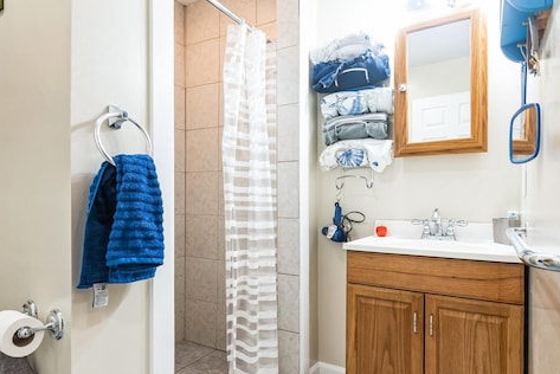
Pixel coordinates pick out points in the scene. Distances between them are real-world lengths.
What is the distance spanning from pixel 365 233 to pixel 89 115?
5.00 ft

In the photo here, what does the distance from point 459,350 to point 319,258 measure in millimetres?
940

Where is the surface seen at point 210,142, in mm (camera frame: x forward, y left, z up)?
(2549, 524, 332)

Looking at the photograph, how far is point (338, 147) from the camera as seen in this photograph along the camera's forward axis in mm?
1939

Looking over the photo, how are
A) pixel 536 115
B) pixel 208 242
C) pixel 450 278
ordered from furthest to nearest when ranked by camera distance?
1. pixel 208 242
2. pixel 450 278
3. pixel 536 115

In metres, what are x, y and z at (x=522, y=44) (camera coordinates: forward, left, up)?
(1.22, -0.89, 0.52)

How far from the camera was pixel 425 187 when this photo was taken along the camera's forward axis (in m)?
1.78

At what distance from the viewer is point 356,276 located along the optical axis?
154 centimetres

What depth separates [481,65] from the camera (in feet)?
5.35

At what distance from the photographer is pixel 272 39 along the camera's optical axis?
229 cm

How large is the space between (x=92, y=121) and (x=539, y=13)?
49.4 inches

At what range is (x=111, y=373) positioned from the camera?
2.83 feet

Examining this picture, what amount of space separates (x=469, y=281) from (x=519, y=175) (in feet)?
2.11

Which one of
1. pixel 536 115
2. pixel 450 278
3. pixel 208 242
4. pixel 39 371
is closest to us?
pixel 39 371

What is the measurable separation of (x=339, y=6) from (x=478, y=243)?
5.15 feet

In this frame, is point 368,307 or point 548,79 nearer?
point 548,79

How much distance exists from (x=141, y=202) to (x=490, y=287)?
126cm

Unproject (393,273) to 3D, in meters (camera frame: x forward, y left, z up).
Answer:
(1.45, -0.50, -0.38)

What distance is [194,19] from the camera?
2640 mm

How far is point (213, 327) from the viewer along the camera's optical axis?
2.50 meters

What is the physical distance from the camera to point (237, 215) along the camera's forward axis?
6.01 feet

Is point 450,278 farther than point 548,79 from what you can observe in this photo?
Yes

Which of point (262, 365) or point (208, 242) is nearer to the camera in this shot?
point (262, 365)
